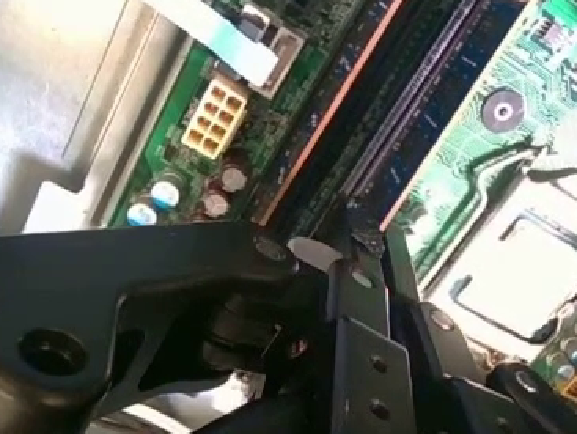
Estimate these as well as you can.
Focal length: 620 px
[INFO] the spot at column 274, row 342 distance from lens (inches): 4.4
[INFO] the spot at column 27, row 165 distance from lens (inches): 7.8
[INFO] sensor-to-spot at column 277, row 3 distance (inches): 6.3
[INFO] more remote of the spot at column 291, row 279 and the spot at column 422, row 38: spot at column 422, row 38
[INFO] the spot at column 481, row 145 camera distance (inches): 6.9
